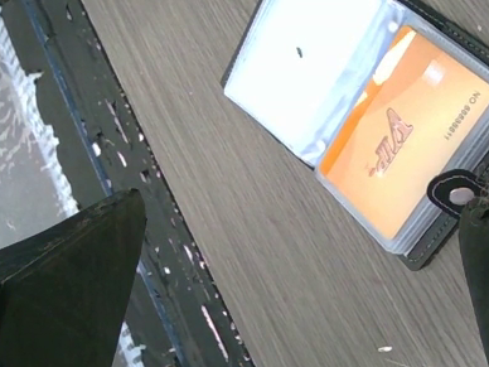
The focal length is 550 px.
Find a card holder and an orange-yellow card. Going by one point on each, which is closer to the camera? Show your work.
Card holder: pixel (350, 59), depth ≈ 26.4 cm
Orange-yellow card: pixel (425, 99), depth ≈ 23.9 cm
Compare the depths: 23.9 < 26.4
Answer: orange-yellow card
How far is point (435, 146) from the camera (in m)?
0.24
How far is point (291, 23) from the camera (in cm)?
28.0
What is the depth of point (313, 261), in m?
0.30
